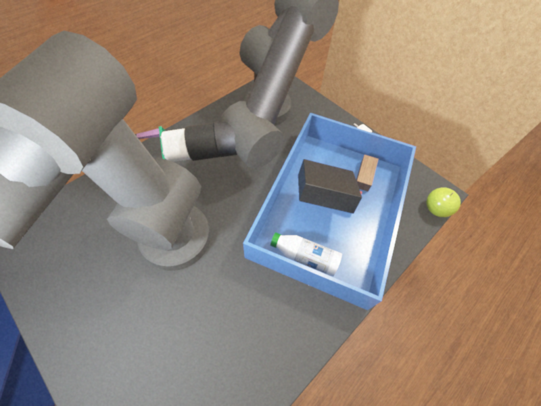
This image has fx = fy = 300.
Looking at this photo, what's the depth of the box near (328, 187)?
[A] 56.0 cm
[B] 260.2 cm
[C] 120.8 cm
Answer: [A] 56.0 cm
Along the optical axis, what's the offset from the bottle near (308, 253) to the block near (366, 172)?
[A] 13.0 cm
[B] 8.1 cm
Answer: [A] 13.0 cm
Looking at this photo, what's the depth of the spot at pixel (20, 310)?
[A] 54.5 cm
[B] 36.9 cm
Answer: [A] 54.5 cm
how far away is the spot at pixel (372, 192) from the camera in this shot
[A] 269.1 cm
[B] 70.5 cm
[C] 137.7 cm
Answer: [B] 70.5 cm
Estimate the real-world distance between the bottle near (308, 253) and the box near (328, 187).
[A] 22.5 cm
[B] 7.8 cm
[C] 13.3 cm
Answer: [C] 13.3 cm
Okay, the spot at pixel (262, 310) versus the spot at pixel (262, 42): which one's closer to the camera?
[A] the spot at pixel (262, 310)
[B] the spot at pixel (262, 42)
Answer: [A] the spot at pixel (262, 310)
